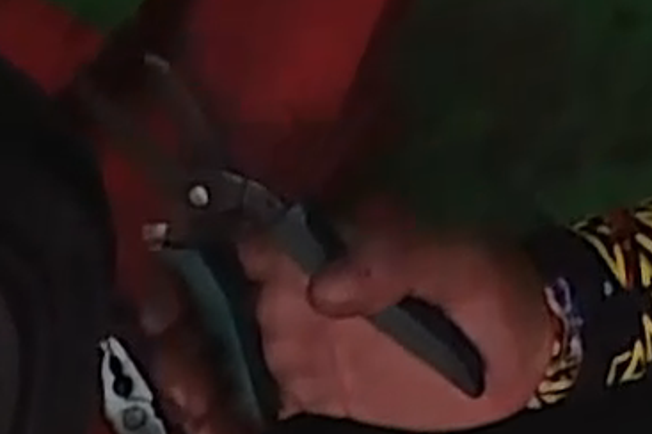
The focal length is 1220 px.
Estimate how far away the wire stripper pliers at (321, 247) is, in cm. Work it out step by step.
Edges: (145, 64), (485, 375)
Real size across the view ≈ 15.4 cm
Size in the image = sqrt((485 - 145)^2 + (375 - 64)^2) = 461 px
Distance from the camera = focal length * real size / size in the image = 1220 * 15.4 / 461 = 40.8 cm
